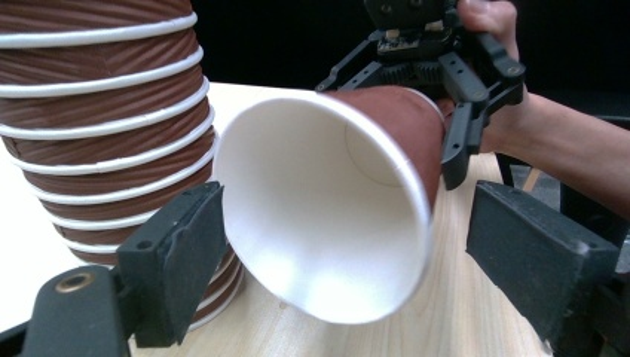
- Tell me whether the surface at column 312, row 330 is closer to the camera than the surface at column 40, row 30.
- No.
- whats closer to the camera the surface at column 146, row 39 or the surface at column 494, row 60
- The surface at column 146, row 39.
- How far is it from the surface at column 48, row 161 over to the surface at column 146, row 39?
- About 6cm.
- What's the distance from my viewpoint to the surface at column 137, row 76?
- About 12cm.
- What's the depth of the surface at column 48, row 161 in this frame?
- About 12cm.
